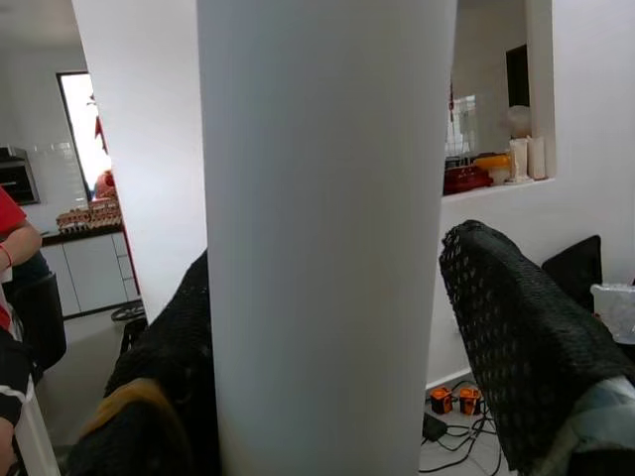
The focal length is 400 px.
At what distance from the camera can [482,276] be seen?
2.99 inches

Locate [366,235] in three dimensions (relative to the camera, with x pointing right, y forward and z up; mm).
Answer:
(7, 56, 0)

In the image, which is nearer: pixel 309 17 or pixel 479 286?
pixel 309 17

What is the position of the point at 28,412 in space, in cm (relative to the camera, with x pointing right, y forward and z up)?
(-64.2, 89.0, -39.2)

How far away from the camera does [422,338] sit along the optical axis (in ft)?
0.205

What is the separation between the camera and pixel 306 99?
0.054 metres

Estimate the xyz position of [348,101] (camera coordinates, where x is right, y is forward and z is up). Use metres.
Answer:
(0.004, 0.054, 0.018)

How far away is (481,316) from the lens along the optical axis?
0.243 feet

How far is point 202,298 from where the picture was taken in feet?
0.225

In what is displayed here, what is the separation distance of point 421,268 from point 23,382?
105.8cm

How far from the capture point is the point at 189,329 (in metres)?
0.063

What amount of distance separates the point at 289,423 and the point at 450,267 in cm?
4.9

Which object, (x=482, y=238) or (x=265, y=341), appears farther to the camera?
(x=482, y=238)

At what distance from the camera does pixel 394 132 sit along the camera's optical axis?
2.22 inches

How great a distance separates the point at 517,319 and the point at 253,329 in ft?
0.142

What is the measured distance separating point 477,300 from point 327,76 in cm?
5.1

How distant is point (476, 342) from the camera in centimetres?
7.5

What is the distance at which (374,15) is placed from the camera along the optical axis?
0.170 feet

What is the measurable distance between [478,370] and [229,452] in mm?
46
